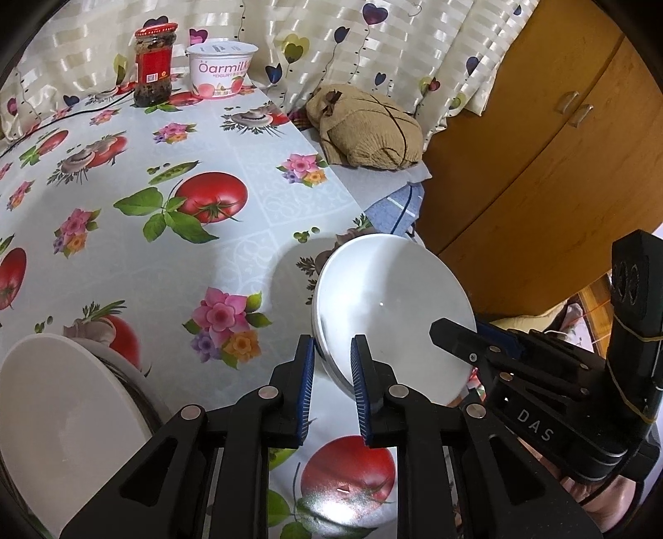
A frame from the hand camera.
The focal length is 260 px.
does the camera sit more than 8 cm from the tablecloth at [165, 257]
Yes.
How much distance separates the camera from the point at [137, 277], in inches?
5.8 in.
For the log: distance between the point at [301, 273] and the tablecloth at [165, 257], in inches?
4.2 in.
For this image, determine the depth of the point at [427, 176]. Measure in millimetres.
741 mm.
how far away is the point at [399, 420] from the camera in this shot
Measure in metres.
0.069 m.
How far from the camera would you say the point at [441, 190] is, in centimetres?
81.4 cm.
